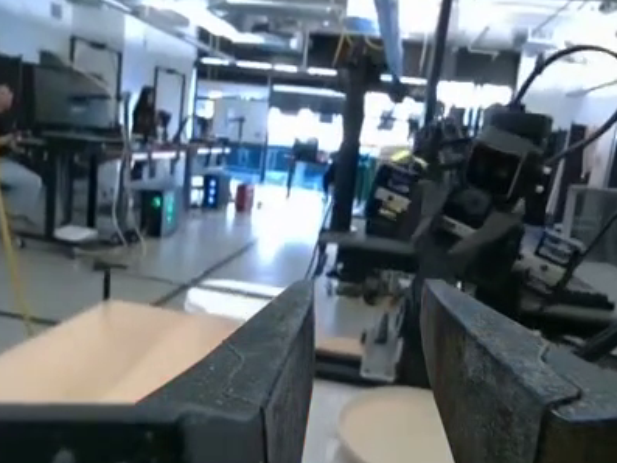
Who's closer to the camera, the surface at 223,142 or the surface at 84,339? surface at 84,339
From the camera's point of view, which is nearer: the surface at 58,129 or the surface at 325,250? surface at 325,250
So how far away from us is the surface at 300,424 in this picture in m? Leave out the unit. 0.09
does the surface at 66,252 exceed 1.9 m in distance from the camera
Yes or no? Yes
